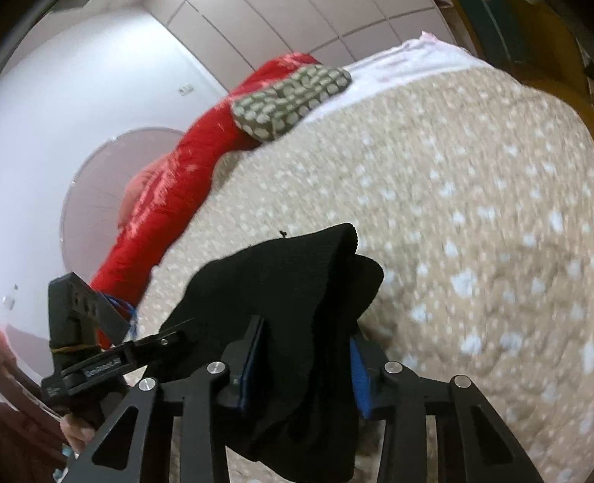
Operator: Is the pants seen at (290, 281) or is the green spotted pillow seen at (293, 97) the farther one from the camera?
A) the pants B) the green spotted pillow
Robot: B) the green spotted pillow
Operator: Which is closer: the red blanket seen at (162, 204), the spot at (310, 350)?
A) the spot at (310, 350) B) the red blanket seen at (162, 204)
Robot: A) the spot at (310, 350)
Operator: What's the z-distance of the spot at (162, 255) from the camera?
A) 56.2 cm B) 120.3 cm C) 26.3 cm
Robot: A) 56.2 cm
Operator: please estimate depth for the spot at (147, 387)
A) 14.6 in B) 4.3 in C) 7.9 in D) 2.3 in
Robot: D) 2.3 in
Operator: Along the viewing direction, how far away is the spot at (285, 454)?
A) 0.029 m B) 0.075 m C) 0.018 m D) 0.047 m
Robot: B) 0.075 m
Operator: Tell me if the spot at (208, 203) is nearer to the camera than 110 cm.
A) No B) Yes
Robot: B) Yes
